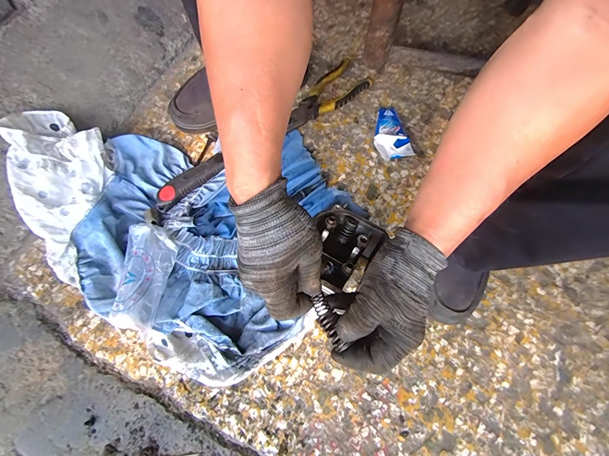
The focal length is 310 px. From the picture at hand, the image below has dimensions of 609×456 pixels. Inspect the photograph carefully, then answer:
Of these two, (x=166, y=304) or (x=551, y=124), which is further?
(x=166, y=304)

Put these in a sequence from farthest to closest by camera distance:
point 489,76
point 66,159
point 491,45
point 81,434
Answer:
1. point 491,45
2. point 66,159
3. point 81,434
4. point 489,76

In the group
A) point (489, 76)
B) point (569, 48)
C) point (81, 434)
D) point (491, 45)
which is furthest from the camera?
point (491, 45)

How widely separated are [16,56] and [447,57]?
704mm

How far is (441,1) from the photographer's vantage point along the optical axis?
2.159ft

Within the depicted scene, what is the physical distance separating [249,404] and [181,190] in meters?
0.331

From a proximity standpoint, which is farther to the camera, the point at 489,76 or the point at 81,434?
the point at 81,434

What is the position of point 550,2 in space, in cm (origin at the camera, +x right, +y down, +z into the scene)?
(17.8, -16.3, 22.7)

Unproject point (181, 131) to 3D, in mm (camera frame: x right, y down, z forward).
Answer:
(-214, -168, 544)

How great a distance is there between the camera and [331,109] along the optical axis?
565 millimetres

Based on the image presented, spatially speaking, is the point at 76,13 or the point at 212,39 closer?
the point at 212,39

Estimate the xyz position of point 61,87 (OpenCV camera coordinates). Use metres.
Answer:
(-0.388, -0.225, 0.501)

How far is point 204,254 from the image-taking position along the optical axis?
46.5 cm

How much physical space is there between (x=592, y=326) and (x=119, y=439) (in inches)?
27.95

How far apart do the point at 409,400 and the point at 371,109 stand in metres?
0.486

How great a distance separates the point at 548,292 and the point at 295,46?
52.4 centimetres

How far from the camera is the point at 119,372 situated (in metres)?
0.441

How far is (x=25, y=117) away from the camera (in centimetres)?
46.8

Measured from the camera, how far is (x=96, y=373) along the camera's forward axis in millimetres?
439

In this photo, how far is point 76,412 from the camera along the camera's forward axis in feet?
1.404

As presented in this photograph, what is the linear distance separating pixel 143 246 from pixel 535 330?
23.61 inches

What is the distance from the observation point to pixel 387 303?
0.257 m

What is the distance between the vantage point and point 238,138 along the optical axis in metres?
0.257
